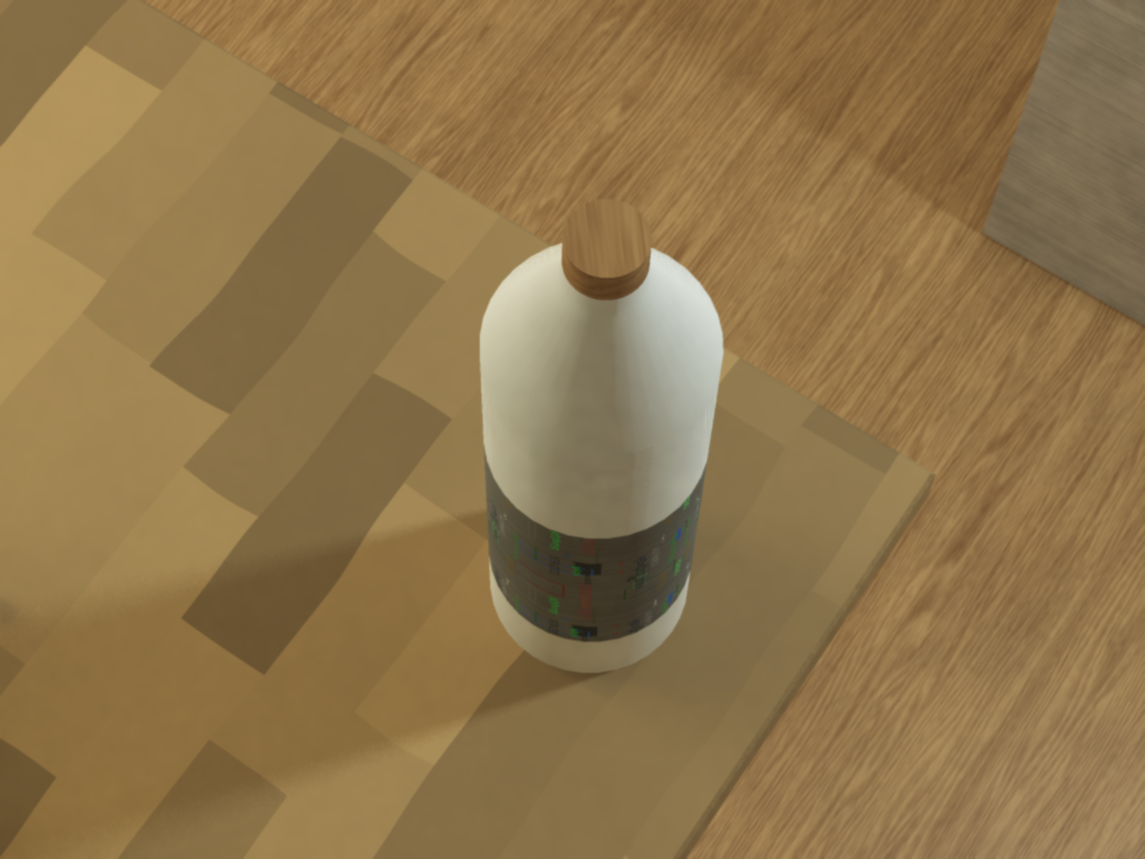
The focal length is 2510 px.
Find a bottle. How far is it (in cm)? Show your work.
Pixel: (596, 440)
Opposite edges: (484, 436), (710, 436)
Size in pixels = 710 − 484 = 226 px
Real size ≈ 8.4 cm
Distance = focal length × real size / size in pixels = 2510 × 8.4 / 226 = 93.3 cm
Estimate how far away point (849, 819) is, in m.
2.04
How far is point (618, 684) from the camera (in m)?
1.10
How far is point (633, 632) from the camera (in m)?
1.06
